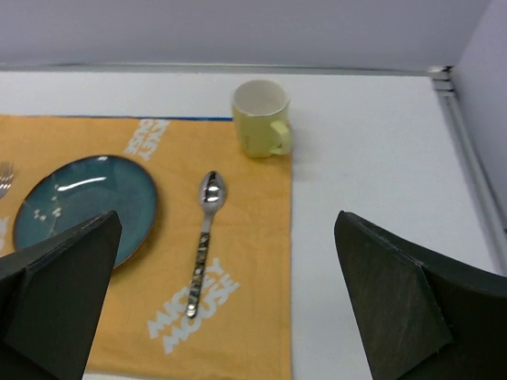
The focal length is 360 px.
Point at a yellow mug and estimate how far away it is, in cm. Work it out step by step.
Location: (259, 101)
Opposite edges: (259, 80), (264, 156)
Size in the image = sqrt((264 - 259)^2 + (156 - 80)^2) = 76 px
True size: about 11.8 cm
Distance = focal length * true size / size in the image = 360 * 11.8 / 76 = 55.9 cm
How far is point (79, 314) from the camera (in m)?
0.110
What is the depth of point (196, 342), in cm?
42.6
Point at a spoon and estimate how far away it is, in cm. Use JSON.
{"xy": [212, 188], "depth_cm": 53.3}
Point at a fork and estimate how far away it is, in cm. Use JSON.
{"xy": [6, 169], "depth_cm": 61.5}
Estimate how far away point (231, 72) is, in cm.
74.1
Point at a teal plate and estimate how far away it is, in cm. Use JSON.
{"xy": [94, 185], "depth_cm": 57.0}
